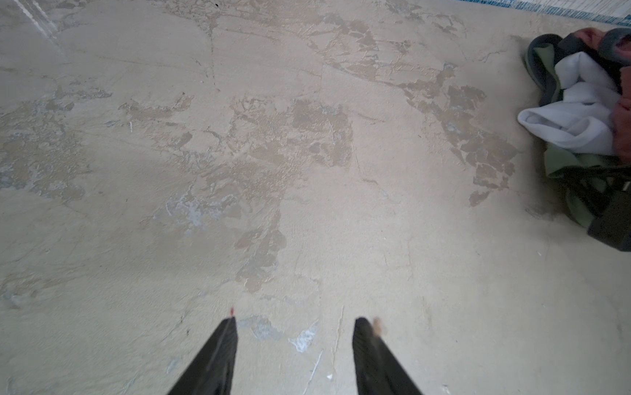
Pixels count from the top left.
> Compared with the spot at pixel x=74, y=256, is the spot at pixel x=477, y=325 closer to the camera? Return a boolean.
False
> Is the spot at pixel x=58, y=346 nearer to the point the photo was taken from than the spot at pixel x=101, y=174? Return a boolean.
True
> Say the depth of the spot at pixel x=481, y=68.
Approx. 387 mm
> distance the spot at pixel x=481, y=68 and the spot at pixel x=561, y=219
Approx. 221 mm
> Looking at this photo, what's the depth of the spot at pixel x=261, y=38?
Approx. 313 mm
